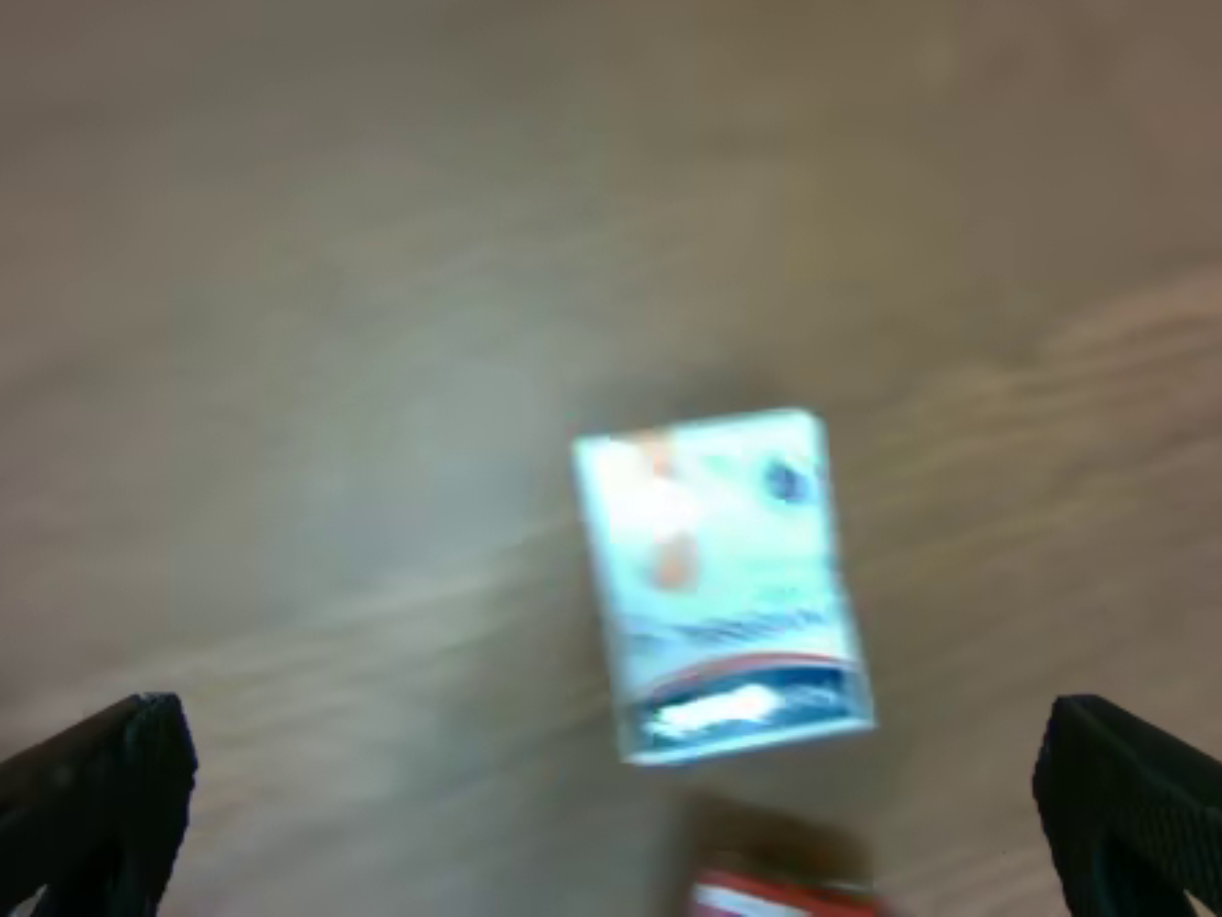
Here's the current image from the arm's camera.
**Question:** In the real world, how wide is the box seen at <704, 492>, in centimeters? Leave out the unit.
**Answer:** 8

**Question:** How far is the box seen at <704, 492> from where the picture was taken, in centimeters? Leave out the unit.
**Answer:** 31

